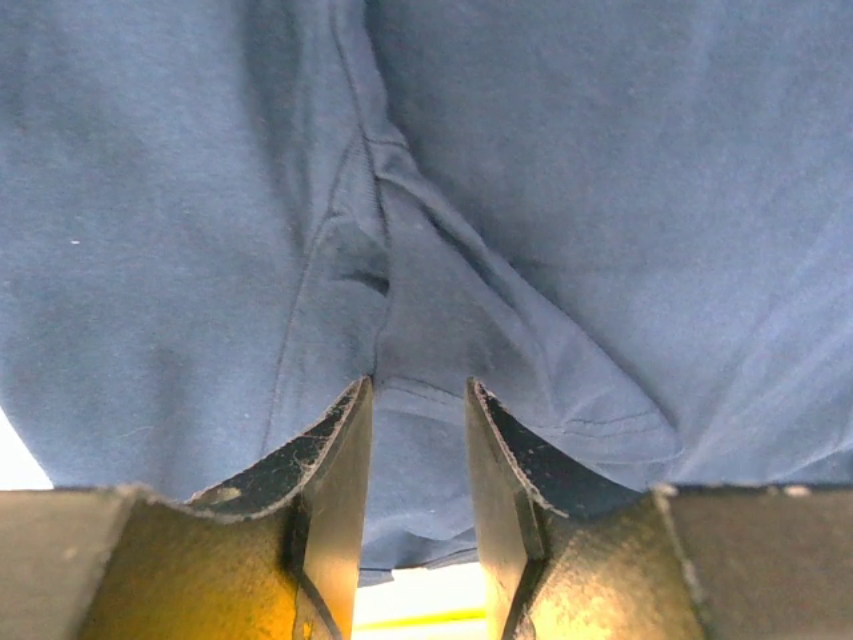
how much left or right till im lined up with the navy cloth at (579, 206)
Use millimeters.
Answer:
Right by 45mm.
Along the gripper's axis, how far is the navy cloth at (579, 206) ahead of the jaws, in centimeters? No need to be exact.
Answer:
Around 4cm.
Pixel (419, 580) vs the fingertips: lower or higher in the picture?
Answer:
Lower.
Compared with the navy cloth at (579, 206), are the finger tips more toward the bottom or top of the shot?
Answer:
Bottom.
